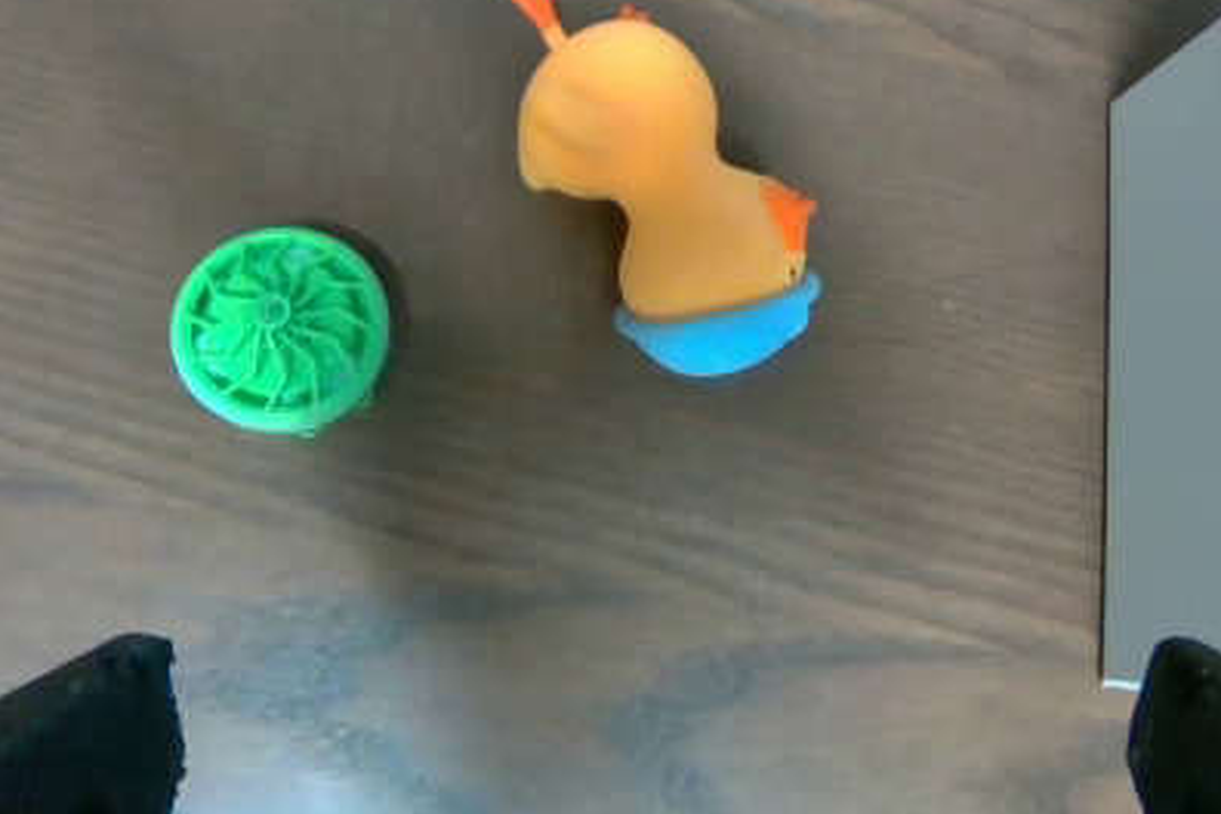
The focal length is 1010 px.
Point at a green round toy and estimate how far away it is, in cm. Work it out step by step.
Pixel: (282, 303)
Endpoints: (171, 333), (386, 333)
Apparent size = 386 − 171 = 215 px
Physical size ≈ 5.1 cm
Depth = focal length × physical size / apparent size = 1010 × 5.1 / 215 = 24.0 cm
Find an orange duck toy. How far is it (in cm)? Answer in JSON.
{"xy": [618, 115], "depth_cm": 25.0}
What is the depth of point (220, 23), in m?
0.289
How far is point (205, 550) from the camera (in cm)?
25.4
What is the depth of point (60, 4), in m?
0.282
